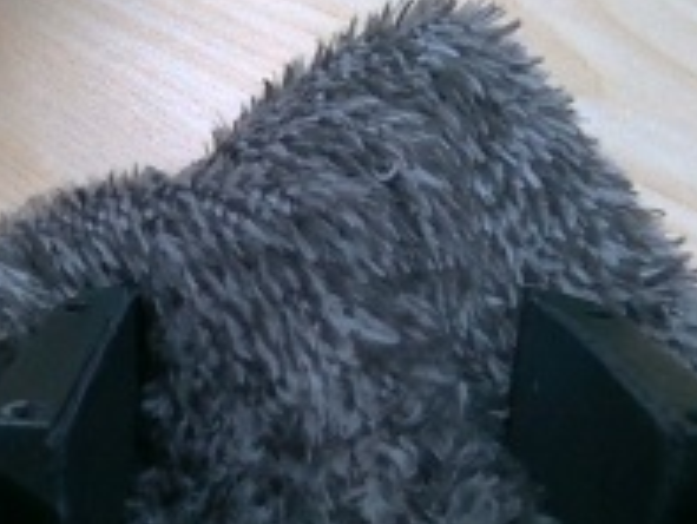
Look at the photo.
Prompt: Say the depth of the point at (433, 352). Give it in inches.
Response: It's 3.7 in away.

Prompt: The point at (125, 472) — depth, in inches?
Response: The point at (125, 472) sits about 3.2 in away.

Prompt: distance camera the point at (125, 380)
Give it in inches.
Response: 3.3 in or so.

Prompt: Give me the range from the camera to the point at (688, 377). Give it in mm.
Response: Looks like 77 mm.

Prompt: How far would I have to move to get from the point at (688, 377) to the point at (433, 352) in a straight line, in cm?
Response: They're about 2.7 cm apart.

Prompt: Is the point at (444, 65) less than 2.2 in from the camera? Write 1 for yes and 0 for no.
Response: 0

